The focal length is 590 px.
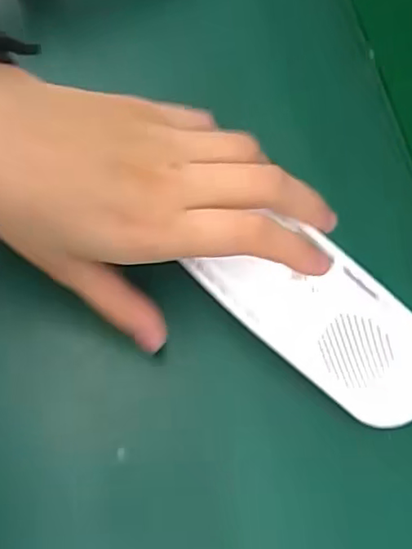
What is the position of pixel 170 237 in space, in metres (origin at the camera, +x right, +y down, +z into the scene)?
(-0.015, -0.014, 0.233)

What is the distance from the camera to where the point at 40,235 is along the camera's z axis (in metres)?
0.23

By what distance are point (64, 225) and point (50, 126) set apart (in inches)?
1.49

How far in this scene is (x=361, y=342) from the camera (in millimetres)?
298

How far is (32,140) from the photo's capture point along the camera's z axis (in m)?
0.22

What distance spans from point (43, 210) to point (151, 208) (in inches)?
1.63

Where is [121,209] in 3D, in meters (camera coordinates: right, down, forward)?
(-0.034, -0.025, 0.226)

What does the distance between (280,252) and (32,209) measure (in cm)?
10.0

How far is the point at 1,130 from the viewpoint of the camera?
0.700 ft

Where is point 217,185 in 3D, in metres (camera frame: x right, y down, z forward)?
(0.003, -0.036, 0.242)

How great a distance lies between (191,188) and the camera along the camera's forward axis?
0.24 m

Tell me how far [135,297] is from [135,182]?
0.191ft

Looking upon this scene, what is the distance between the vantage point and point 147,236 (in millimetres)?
232

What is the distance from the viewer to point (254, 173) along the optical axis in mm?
248

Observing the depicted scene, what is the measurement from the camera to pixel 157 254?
0.780 feet

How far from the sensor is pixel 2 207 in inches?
8.89
